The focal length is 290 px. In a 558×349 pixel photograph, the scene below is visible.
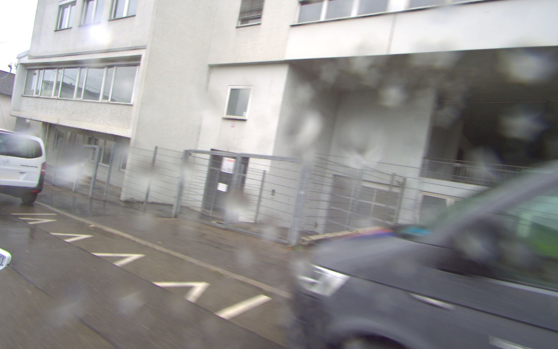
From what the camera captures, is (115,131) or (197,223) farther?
(115,131)

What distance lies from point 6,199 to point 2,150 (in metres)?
1.33

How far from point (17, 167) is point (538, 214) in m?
10.3

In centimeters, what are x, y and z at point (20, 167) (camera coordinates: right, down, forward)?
(-687, -38, 760)

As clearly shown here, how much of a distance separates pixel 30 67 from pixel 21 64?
0.79 m

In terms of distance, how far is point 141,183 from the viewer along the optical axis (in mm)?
12823

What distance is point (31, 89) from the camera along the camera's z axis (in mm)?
20675

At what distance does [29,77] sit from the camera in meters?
20.5

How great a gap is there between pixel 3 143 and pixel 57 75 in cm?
1369

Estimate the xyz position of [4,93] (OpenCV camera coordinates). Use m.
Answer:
(-34.46, -10.63, 35.81)

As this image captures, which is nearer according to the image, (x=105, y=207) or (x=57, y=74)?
(x=105, y=207)

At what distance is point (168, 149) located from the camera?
13.4m

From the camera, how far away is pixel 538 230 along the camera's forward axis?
1356 mm

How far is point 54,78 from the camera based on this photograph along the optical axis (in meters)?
18.8

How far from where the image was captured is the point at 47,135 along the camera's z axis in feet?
71.1

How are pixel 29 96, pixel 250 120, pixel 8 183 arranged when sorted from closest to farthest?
pixel 8 183 → pixel 250 120 → pixel 29 96

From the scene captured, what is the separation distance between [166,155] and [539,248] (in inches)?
543

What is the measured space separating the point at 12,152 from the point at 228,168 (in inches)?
217

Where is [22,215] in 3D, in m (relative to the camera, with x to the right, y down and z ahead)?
(-6.47, 0.80, 7.19)

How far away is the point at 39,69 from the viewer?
756 inches

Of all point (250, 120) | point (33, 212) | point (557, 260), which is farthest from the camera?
point (250, 120)

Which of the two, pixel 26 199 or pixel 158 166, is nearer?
pixel 26 199

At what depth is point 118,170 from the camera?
55.1 feet
